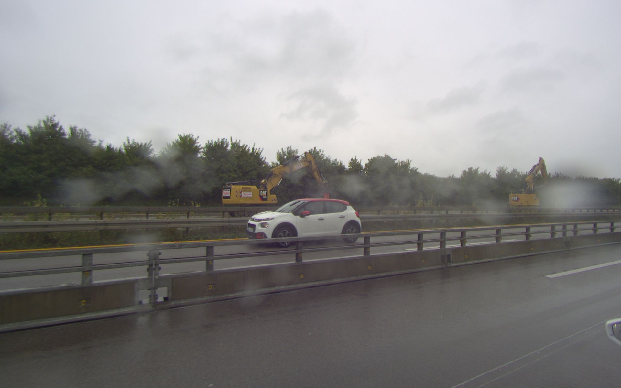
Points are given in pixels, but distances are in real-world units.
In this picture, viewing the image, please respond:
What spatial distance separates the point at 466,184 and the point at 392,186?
20.0 meters

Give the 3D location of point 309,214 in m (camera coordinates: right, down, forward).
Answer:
(-0.12, 0.55, 10.28)

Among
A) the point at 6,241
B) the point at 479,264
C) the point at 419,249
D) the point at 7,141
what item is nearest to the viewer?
the point at 419,249

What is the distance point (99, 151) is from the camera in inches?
1248

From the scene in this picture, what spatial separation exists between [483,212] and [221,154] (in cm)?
2843

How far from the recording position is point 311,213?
1034 cm

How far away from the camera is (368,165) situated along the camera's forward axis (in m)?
48.8

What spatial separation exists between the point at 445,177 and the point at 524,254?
50.6 m

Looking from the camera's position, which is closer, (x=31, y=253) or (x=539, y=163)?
(x=31, y=253)

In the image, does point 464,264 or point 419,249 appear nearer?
point 419,249

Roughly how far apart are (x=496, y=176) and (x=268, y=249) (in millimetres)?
70638

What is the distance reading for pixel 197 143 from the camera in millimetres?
36867

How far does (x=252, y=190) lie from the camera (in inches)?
1000

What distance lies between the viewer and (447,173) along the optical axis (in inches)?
2407

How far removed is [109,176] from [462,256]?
110 feet

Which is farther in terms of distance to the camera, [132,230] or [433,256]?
[132,230]

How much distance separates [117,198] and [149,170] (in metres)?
4.06

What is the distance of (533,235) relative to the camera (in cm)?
927

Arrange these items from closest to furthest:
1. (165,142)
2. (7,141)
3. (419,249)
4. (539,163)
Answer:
(419,249)
(7,141)
(165,142)
(539,163)

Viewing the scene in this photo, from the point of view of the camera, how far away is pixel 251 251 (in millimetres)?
8747

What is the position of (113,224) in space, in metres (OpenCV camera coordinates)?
(-6.48, 0.88, 10.34)

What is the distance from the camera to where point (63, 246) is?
354 inches

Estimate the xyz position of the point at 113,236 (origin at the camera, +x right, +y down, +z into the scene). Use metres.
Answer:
(-6.83, 1.33, 10.89)
